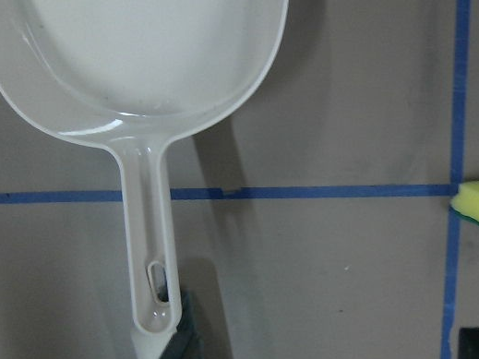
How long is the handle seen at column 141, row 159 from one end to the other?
5.1 in
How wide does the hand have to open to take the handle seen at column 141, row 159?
1.2 in
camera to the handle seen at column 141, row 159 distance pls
11.1 in
